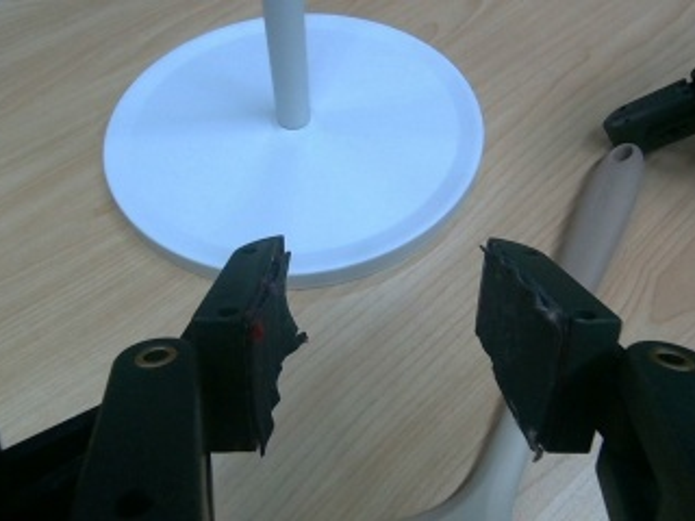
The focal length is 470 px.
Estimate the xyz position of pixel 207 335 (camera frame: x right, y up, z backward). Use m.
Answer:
(-0.022, -0.012, -0.075)

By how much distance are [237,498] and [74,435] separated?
0.407ft

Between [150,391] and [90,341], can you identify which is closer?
[150,391]

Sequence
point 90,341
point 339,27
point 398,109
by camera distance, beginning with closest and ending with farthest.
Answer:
point 90,341
point 398,109
point 339,27

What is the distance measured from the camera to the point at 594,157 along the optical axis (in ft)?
0.867

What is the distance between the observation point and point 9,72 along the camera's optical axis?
31.1 centimetres

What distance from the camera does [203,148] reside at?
10.06 inches

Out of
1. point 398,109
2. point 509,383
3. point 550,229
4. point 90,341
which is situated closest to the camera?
point 509,383

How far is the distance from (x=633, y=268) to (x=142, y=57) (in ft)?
1.064

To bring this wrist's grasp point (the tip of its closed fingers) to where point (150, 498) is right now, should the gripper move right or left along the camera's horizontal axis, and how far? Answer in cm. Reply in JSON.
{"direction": "left", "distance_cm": 2.8}

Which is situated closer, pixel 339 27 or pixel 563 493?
pixel 563 493

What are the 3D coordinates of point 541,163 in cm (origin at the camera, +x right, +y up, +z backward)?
(10.7, 5.4, -26.2)

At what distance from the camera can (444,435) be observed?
0.605 ft

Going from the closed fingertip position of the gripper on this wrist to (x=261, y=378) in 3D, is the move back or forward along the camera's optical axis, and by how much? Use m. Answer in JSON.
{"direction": "back", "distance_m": 0.033}

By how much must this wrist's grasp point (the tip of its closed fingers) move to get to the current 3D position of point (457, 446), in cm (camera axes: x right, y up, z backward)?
(3.4, -6.4, -6.8)

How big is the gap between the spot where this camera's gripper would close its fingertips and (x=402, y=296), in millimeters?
106

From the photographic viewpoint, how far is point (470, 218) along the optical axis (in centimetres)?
24.1

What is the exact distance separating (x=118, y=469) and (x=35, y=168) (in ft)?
0.890

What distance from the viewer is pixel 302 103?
0.253m

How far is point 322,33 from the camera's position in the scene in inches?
12.25

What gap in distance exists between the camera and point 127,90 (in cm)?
30.0

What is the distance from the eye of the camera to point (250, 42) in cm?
30.7

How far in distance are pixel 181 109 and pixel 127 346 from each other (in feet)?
0.467

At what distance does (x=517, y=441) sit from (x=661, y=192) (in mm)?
161

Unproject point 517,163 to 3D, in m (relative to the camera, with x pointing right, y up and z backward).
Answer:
(0.094, 0.053, -0.261)

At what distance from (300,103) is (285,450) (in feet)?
0.567

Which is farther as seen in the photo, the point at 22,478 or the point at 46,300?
the point at 46,300
